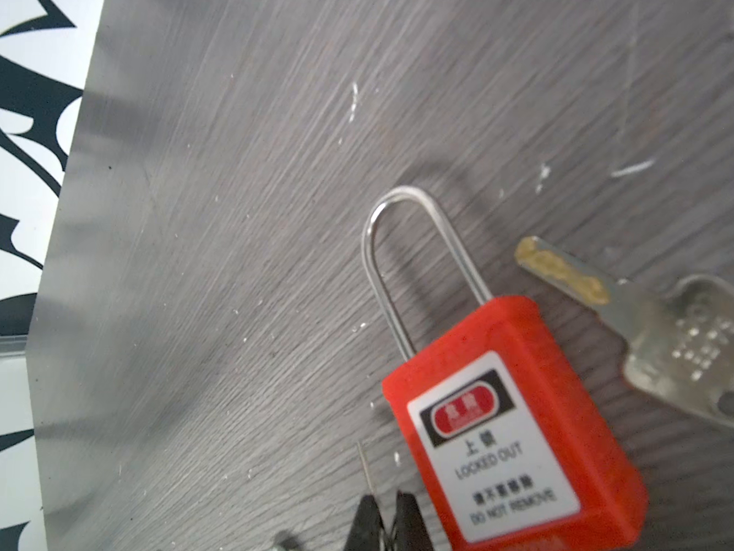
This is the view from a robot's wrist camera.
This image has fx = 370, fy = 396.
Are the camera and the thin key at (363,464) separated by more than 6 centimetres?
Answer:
yep
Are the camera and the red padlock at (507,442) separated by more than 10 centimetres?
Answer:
nope
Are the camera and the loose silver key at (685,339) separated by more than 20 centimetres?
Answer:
nope
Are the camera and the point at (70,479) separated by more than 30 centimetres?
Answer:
yep
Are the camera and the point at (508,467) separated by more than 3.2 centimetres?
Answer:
yep
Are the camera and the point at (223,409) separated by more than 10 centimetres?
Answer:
yep
